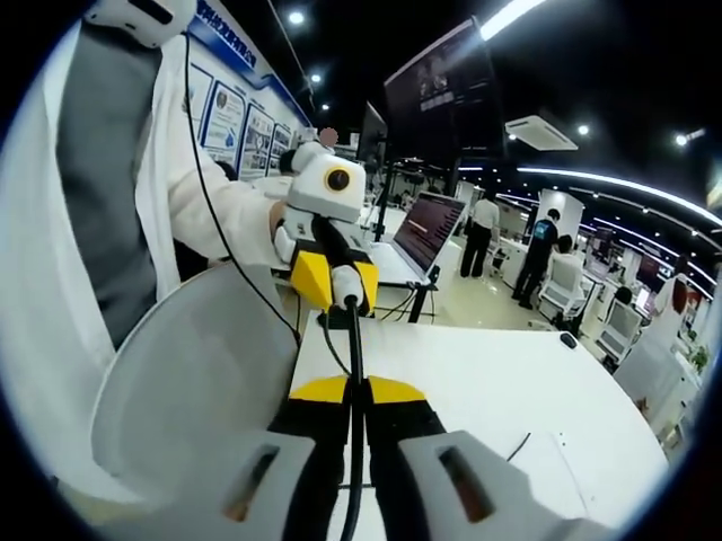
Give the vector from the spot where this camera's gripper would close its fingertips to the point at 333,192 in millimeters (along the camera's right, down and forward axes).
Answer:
(-31, -142, 105)

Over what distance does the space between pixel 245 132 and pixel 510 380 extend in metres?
2.913

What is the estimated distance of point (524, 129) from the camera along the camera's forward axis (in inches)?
85.04

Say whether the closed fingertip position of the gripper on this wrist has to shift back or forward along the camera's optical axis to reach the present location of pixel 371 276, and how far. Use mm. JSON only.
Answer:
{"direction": "forward", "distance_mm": 59}

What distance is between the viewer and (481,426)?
36.2 centimetres

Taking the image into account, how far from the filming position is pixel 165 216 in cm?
23.4

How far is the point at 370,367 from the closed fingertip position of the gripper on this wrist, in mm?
407

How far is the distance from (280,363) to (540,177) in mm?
6454

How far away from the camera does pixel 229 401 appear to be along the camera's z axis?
0.863ft

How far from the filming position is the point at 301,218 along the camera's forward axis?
0.223m

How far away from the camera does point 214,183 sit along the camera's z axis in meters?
0.288

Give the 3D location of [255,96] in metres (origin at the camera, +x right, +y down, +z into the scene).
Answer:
(-1.193, -1.997, 1.960)

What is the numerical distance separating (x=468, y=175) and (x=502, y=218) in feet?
4.410

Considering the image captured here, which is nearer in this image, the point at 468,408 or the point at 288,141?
the point at 468,408

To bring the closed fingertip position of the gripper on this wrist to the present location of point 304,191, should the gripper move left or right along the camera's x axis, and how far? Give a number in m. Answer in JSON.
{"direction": "left", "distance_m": 0.060}

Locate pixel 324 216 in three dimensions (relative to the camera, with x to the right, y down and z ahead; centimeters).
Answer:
(-3.8, -5.8, 24.5)

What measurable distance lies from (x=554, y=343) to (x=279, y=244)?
3.437ft

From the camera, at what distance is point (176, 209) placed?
26.4cm

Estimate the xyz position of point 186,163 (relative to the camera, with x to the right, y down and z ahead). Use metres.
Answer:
(-0.261, -0.162, 0.259)

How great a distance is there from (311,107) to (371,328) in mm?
4623

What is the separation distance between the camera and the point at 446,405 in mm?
419

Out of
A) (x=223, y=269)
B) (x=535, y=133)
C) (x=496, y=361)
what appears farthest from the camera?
(x=535, y=133)

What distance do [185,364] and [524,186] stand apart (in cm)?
659.7

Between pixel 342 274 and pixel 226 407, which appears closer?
pixel 342 274

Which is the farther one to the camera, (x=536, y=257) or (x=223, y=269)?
(x=536, y=257)

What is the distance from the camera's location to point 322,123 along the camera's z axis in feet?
13.691

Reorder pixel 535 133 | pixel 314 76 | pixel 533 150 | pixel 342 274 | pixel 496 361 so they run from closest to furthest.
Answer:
1. pixel 342 274
2. pixel 496 361
3. pixel 535 133
4. pixel 314 76
5. pixel 533 150
